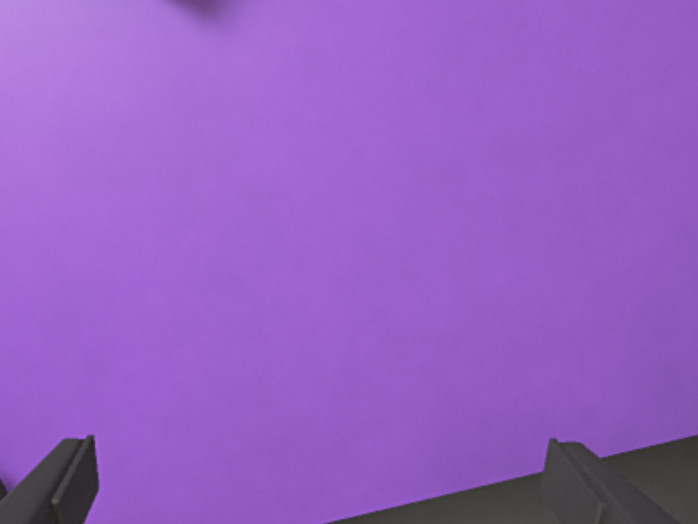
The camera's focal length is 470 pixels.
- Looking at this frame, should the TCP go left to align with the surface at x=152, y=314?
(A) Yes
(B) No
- (A) Yes
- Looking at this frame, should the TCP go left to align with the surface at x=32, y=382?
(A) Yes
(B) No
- (A) Yes
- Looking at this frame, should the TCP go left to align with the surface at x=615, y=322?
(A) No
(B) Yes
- (A) No
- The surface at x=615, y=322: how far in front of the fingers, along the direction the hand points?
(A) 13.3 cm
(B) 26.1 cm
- (A) 13.3 cm
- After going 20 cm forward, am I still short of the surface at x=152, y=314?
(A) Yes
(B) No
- (B) No
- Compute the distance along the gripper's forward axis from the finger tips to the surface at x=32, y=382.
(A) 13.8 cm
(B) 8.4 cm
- (A) 13.8 cm
